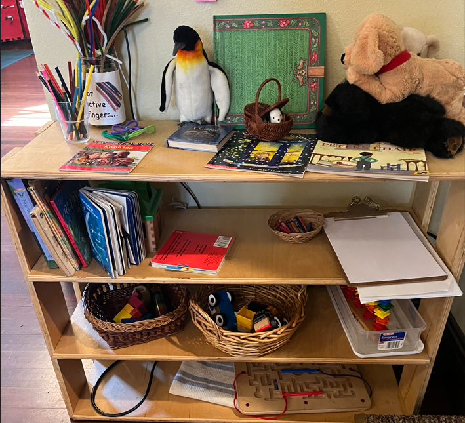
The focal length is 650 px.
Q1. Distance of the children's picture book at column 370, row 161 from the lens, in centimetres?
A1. around 135.3 cm

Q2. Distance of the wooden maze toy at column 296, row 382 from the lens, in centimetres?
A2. around 168.8 cm

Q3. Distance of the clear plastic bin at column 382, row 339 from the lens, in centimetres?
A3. around 151.4 cm

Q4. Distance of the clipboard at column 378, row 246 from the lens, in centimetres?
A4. around 152.1 cm

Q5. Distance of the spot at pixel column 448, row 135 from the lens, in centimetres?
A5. around 135.3 cm

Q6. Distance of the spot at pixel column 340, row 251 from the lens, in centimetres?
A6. around 151.4 cm

